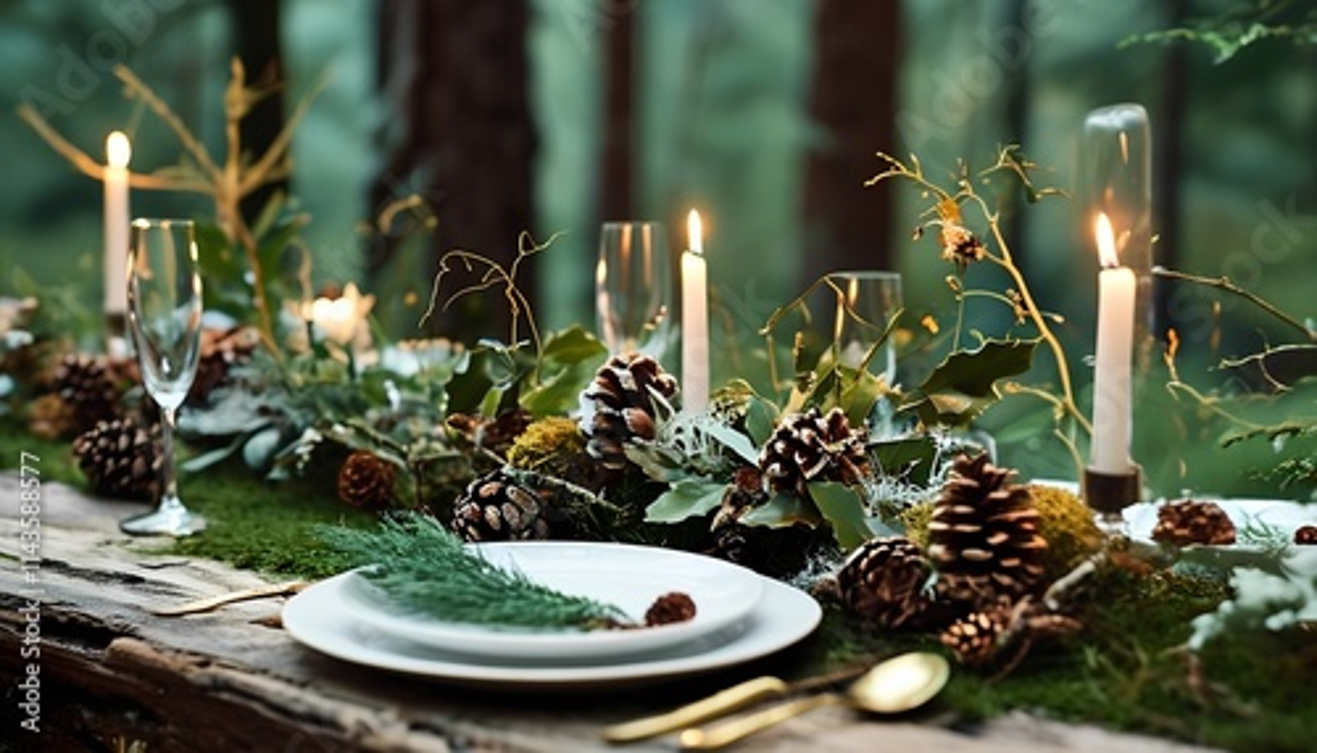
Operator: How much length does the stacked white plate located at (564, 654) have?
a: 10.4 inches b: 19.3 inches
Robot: a
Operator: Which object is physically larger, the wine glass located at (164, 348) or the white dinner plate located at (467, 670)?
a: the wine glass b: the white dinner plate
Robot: b
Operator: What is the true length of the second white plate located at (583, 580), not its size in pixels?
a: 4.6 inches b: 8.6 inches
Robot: b
